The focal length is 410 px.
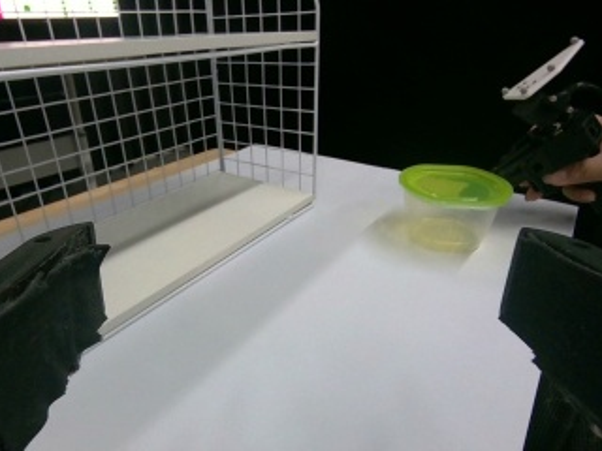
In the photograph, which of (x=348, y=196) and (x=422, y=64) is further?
(x=422, y=64)

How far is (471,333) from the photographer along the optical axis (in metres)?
0.314

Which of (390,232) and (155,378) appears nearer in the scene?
(155,378)

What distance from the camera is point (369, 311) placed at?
33.4 cm

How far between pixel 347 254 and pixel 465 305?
116 mm

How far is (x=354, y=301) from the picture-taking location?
34.5 cm

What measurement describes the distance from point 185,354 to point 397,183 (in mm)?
403

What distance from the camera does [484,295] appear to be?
35.6 cm

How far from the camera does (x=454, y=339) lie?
0.308 metres

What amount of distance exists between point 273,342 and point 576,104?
380 mm

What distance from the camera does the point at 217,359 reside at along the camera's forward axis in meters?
0.281

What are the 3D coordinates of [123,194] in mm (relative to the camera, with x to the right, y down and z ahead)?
(-244, -43, 540)

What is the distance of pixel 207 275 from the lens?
373mm

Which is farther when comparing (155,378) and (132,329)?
(132,329)

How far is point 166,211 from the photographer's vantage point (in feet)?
1.513

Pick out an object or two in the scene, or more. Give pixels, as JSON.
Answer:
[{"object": "white wire rack", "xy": [98, 141]}, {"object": "lime-green lid", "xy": [454, 192]}]

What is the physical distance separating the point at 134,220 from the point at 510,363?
1.216 feet

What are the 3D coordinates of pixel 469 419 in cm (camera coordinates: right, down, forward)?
(9.7, 11.4, 24.7)
